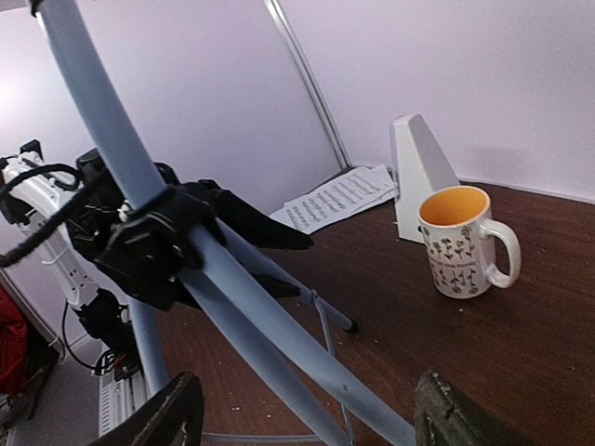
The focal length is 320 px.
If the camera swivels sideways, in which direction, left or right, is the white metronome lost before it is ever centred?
left

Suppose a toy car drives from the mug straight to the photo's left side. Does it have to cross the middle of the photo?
yes

